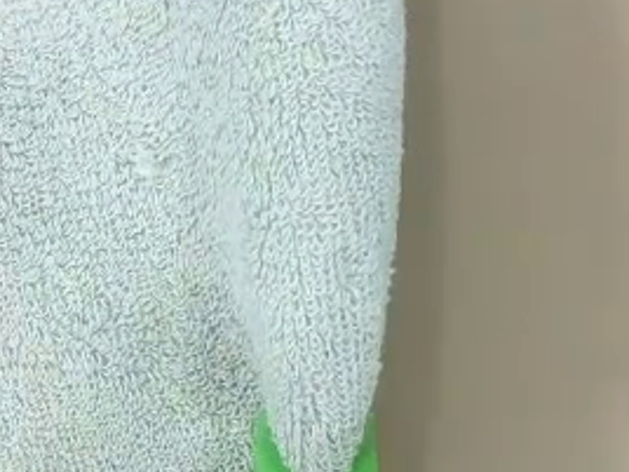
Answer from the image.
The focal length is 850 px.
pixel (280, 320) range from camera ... 13.1 cm
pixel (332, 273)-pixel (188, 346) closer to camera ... pixel (332, 273)
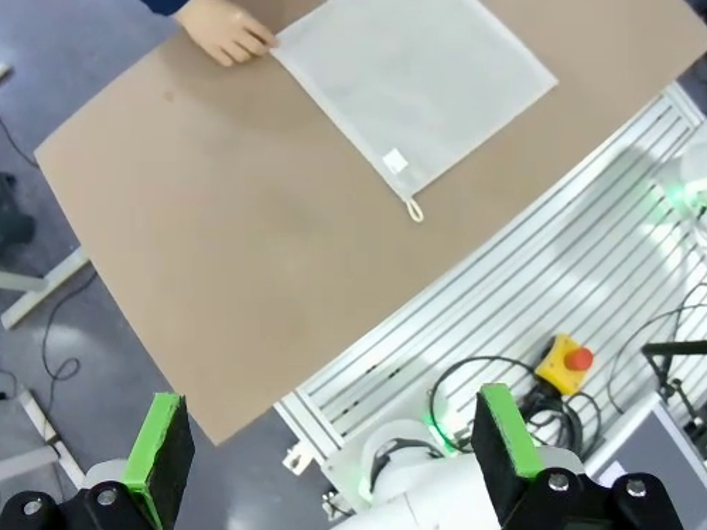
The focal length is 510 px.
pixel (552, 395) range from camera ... 81.2 cm
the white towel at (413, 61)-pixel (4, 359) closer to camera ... the white towel at (413, 61)
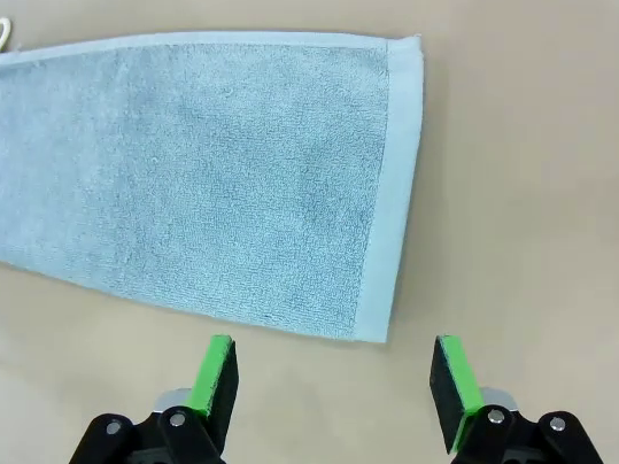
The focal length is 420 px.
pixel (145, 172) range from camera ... 25.1 cm
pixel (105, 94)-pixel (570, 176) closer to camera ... pixel (570, 176)
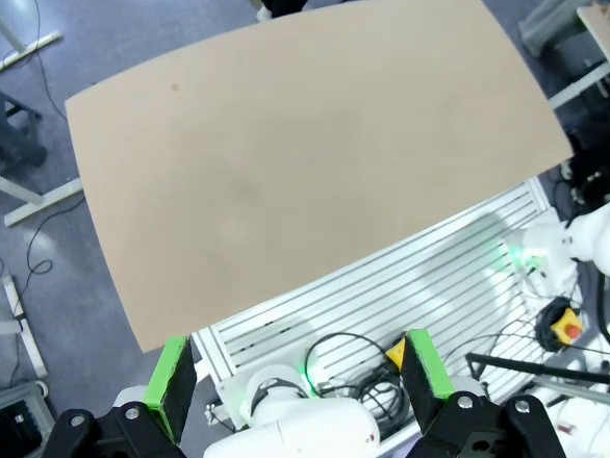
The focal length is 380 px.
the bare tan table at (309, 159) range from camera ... 76.5 cm
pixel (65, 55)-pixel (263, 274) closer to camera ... pixel (263, 274)
